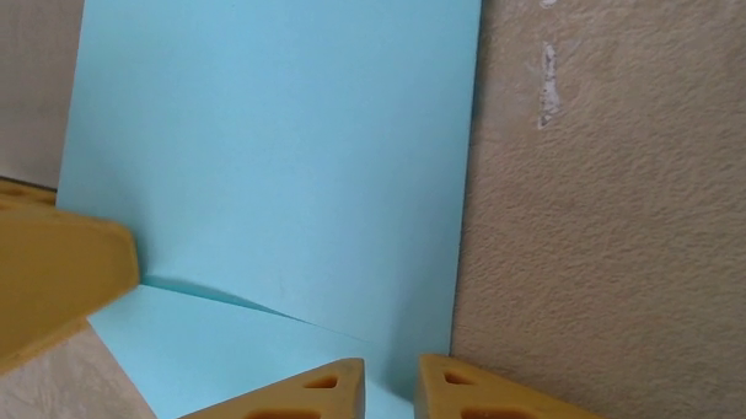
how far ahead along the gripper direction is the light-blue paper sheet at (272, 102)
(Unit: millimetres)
approximately 33 millimetres

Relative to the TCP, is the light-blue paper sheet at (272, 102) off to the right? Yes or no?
no

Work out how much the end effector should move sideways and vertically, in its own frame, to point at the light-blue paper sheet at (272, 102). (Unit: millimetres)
left 26 millimetres; up 45 millimetres

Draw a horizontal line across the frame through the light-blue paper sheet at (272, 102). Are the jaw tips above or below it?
below

